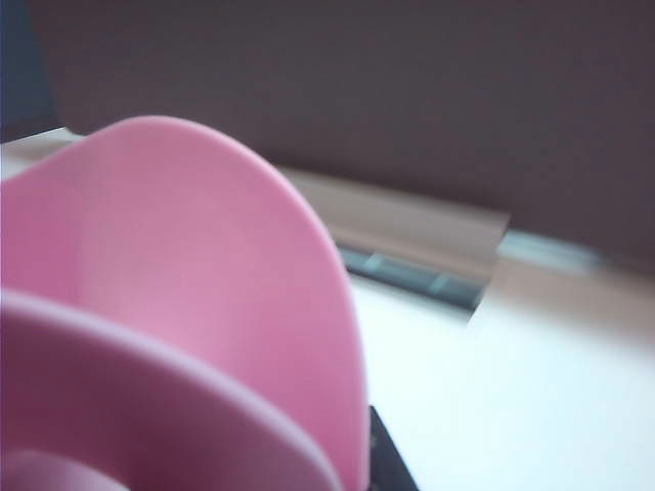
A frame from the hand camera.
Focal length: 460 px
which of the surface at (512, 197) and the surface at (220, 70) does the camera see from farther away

The surface at (220, 70).

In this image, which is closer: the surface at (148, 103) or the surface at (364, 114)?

The surface at (364, 114).

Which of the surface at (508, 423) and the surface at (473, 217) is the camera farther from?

The surface at (473, 217).

